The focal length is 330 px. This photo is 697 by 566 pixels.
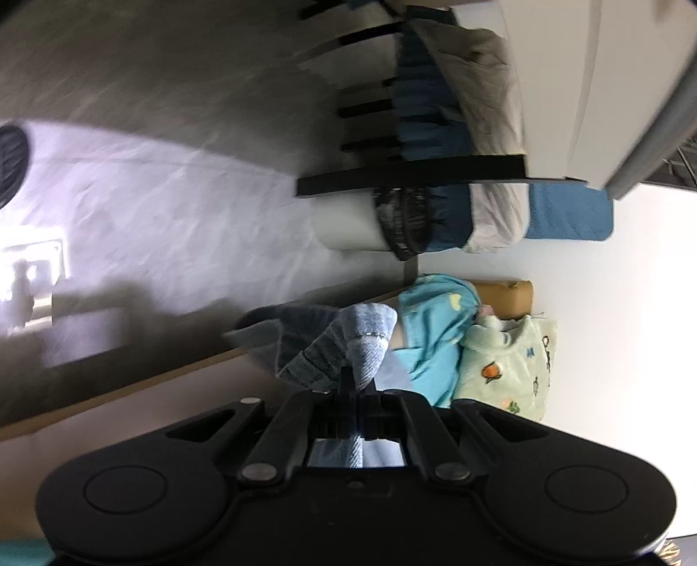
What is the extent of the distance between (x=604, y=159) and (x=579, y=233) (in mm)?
770

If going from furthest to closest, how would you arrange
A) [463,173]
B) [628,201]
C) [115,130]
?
1. [628,201]
2. [463,173]
3. [115,130]

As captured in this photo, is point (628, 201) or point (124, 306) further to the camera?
point (628, 201)

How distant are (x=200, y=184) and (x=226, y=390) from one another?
0.393m

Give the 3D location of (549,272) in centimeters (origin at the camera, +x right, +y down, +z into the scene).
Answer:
(74.9, -4.6, 106.1)

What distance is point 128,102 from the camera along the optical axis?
39.8 cm

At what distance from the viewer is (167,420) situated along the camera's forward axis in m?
0.293

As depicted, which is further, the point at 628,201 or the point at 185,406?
the point at 628,201

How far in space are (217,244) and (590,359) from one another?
131.2cm

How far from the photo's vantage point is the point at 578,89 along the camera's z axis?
19.5 cm

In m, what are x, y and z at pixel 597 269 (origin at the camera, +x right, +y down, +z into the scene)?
(0.919, -0.063, 0.955)

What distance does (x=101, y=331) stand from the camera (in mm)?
405

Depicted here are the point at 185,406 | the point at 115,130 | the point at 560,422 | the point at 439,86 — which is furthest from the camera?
the point at 560,422

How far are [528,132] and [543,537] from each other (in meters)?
0.404

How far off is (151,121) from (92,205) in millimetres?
181

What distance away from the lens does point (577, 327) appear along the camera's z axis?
101.6 centimetres

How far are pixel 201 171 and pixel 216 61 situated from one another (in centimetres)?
25.7

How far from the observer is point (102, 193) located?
39.2 centimetres

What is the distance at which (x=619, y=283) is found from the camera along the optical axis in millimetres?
909

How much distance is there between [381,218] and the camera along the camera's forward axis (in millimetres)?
721

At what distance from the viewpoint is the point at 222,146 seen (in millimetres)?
587

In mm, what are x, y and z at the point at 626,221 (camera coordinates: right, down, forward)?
(1021, -246, 867)
